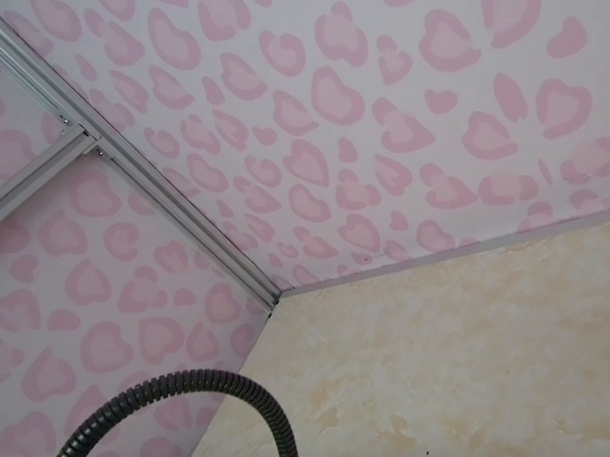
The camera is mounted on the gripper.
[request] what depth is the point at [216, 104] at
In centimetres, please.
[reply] 67.9 cm
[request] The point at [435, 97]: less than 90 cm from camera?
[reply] yes
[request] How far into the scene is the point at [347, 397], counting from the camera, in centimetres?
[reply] 55.7 cm
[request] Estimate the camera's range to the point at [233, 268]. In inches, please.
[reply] 35.7 in
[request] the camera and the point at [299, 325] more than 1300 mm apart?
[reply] no
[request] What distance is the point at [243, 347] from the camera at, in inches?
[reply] 35.8 in
